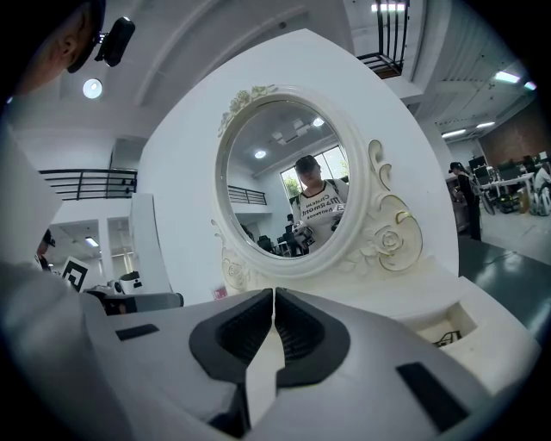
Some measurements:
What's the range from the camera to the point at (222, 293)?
38.7 cm

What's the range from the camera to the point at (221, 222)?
47.3 cm

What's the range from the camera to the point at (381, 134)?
22.0 cm

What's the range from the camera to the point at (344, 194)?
28.6 cm

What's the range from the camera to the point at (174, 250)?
75.2 cm

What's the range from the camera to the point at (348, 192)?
27.4 cm

